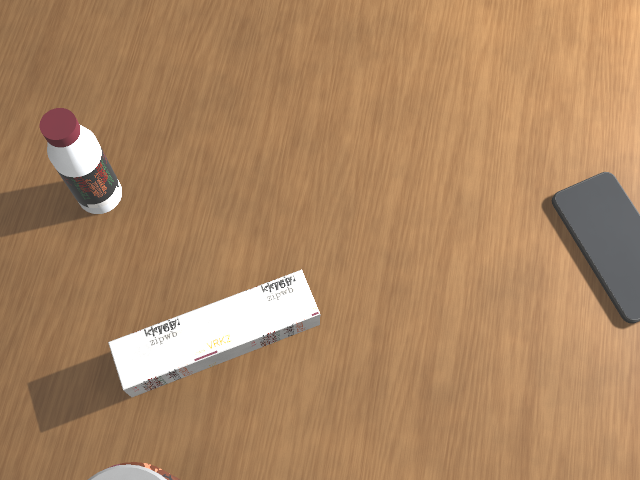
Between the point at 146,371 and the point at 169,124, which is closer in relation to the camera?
the point at 146,371

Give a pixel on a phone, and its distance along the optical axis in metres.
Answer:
(606,237), 0.766 metres

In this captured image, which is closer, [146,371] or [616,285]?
[146,371]

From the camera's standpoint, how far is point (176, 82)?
83.5 centimetres

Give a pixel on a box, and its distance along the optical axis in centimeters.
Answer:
(214,333), 70.1 centimeters

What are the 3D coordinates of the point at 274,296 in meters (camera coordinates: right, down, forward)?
(-0.040, 0.050, 0.713)

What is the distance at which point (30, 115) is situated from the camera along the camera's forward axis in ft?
2.688

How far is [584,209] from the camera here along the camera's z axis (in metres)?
0.776

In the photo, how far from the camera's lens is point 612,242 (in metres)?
0.764

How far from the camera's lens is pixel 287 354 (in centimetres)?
73.2

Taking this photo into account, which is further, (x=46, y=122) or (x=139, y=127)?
(x=139, y=127)

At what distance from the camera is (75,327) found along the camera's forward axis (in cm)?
74.0

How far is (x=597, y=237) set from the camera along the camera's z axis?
76.6 centimetres

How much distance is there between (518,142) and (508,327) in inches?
7.62

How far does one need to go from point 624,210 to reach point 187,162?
42.8 centimetres

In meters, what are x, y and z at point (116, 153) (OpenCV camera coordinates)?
(-0.203, -0.086, 0.804)

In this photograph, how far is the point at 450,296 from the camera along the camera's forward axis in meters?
0.752

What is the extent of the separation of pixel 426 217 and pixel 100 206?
0.312 meters

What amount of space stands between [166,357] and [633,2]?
0.620 m
